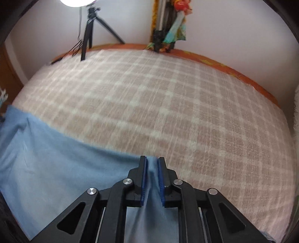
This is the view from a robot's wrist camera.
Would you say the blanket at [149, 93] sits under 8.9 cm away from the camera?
nope
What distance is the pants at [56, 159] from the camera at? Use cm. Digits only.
12.5
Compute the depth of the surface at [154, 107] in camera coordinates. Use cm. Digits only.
19.0
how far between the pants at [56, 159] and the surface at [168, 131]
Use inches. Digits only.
6.9
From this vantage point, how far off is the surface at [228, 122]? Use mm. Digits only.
179
